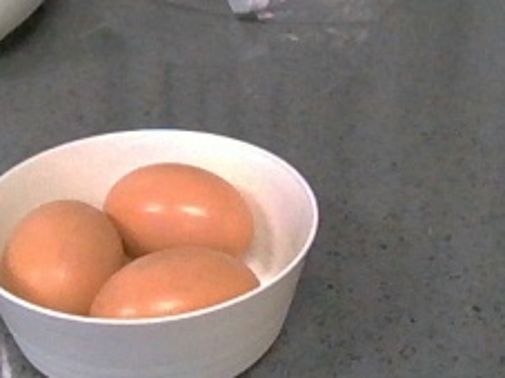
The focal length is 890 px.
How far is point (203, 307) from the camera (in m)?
0.264
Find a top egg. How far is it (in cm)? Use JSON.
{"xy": [170, 203], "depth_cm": 31.6}
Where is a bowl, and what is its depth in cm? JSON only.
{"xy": [163, 359], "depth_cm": 26.3}
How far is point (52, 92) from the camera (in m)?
0.492
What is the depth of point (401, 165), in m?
0.421
